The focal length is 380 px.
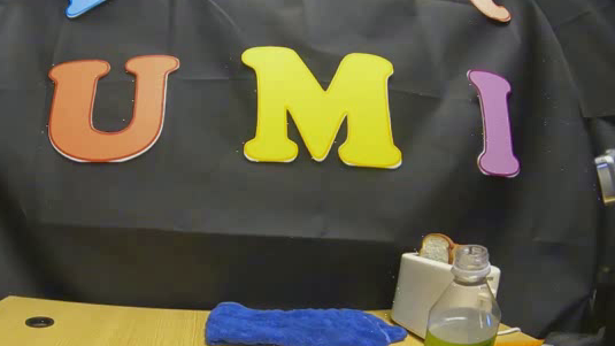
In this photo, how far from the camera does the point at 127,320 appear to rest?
0.56 meters

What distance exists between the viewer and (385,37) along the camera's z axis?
86.9 cm

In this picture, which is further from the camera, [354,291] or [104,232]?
[354,291]

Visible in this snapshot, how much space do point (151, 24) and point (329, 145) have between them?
548 millimetres

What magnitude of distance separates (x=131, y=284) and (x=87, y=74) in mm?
586

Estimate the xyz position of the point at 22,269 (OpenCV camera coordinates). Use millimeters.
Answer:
(-633, 233, 614)

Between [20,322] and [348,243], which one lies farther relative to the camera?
[348,243]

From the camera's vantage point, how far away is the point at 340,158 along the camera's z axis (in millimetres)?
784

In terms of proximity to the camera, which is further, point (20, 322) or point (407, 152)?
point (407, 152)

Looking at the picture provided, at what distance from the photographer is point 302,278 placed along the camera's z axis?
73.1 centimetres

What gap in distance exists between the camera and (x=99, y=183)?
2.235 feet

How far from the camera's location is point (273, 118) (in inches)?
30.75

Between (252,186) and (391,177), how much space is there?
302 millimetres

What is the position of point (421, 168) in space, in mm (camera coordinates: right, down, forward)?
(259, -22, 805)

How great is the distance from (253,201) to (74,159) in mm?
407

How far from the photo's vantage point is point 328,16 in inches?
33.94

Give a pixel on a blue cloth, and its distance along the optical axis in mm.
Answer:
(299, 328), 578 mm

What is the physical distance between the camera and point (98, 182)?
2.236ft
